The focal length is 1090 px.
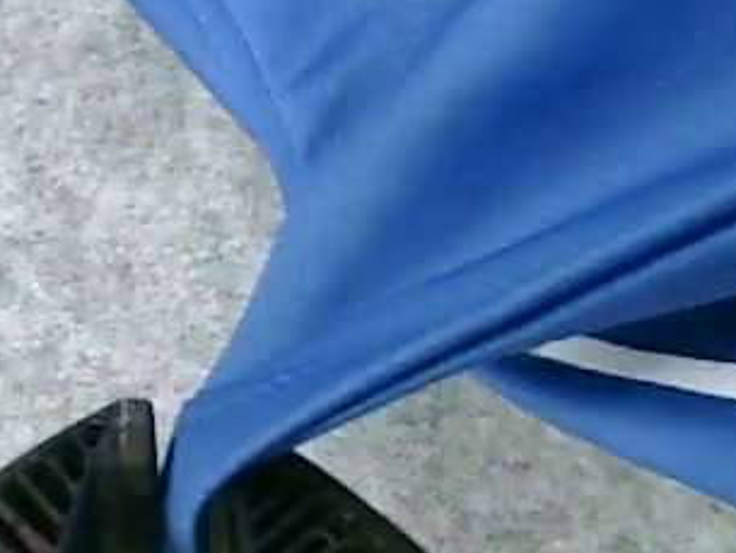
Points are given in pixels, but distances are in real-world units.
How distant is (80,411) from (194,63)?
6.4 centimetres

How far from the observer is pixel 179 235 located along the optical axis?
17.1 cm

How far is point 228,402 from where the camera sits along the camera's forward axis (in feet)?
0.408

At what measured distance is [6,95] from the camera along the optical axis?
0.168 meters

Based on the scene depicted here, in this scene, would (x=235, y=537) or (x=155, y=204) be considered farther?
(x=155, y=204)

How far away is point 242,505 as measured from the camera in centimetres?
11.5

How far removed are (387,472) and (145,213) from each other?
2.22 inches

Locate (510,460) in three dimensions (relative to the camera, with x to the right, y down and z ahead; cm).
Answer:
(2.2, 2.9, 17.8)

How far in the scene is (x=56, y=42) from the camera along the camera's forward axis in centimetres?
16.6

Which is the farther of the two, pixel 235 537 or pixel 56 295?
pixel 56 295

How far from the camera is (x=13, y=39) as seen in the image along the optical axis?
0.166 meters

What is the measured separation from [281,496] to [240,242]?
0.211 ft

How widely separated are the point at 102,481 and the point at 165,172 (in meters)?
0.067

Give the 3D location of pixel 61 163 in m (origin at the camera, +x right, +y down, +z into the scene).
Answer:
(-0.048, -0.018, 0.169)

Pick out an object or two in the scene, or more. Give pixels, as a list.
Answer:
- blue shirt (548,47)

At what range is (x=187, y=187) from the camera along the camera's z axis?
169mm

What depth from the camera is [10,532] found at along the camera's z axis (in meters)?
0.103
